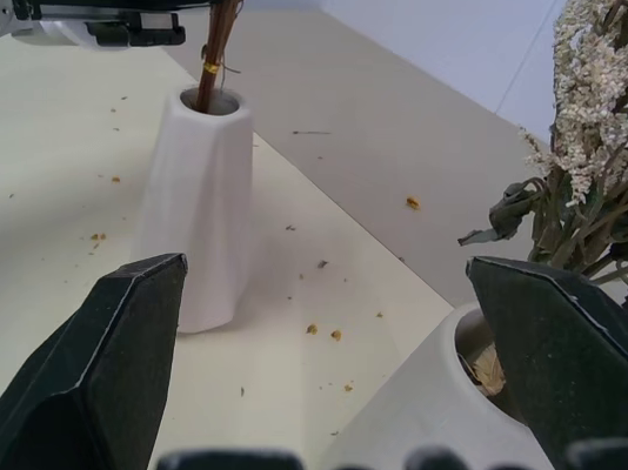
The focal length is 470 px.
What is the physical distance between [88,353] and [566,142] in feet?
0.484

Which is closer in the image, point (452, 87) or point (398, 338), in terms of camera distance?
point (398, 338)

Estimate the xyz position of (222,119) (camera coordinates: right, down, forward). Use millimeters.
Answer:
(-43, -55, 218)

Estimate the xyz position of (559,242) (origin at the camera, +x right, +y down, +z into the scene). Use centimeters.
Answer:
(8.1, 0.2, 15.7)

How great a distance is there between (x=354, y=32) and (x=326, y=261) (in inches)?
24.42

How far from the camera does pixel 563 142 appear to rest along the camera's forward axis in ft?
0.490

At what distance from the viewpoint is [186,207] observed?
9.33 inches

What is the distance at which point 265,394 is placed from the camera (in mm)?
280

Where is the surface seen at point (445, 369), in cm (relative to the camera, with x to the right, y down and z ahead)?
(4.5, 4.6, 16.2)

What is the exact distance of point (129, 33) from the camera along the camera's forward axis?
0.219 m

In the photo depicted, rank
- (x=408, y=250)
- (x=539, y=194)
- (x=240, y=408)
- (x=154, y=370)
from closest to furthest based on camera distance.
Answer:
(x=154, y=370)
(x=539, y=194)
(x=240, y=408)
(x=408, y=250)

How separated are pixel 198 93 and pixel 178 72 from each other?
14.60 inches

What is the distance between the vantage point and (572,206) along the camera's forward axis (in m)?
0.149

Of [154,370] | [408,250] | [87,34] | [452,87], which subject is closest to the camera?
[154,370]

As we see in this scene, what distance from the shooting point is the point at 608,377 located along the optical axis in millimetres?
67

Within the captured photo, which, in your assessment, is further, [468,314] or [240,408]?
[240,408]

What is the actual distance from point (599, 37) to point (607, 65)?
0.078 ft

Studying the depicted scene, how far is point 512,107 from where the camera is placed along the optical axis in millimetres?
649

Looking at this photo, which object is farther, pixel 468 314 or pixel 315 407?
pixel 315 407

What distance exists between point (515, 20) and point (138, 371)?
68.7 cm

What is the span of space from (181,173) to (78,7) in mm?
88

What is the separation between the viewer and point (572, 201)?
0.149m

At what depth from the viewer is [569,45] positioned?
0.155 m
